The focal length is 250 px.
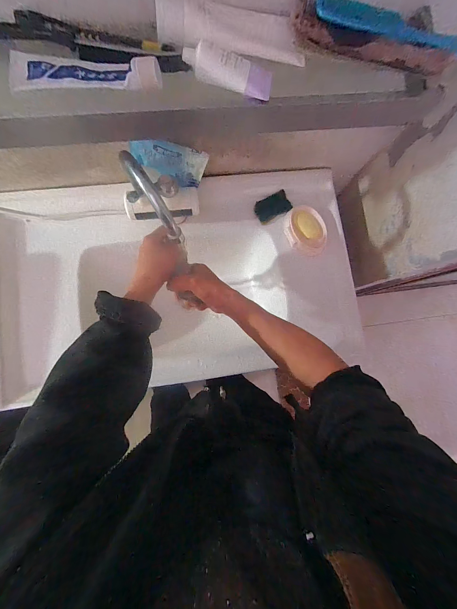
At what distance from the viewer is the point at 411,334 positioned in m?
1.344

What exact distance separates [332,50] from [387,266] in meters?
0.440

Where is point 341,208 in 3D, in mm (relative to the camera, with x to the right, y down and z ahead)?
(338, -286, 734)

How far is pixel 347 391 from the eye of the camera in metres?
0.331

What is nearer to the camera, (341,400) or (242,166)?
(341,400)

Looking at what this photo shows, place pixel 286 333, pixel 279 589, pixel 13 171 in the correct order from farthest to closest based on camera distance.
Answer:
pixel 13 171 → pixel 286 333 → pixel 279 589

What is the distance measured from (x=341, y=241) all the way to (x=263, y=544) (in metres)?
0.572

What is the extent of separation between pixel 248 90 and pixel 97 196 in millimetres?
433

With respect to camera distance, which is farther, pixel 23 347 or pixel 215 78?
pixel 23 347

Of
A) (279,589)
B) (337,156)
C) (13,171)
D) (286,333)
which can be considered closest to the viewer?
(279,589)

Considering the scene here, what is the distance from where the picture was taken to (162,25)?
257mm

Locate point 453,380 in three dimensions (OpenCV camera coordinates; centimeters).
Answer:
(120.9, 40.7, 131.9)

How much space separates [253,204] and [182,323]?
343 mm

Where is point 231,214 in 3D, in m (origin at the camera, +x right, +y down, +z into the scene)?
(0.008, -0.221, 0.601)

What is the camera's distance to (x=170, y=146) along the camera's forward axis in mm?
441

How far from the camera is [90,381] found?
299 mm

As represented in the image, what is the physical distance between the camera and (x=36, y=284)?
54.9cm

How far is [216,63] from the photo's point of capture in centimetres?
25.9

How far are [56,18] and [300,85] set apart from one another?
35.0 cm

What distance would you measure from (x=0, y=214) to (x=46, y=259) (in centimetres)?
12.2

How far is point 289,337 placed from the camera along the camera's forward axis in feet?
1.302

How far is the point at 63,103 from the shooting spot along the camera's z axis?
0.253 m

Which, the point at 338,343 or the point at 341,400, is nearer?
the point at 341,400
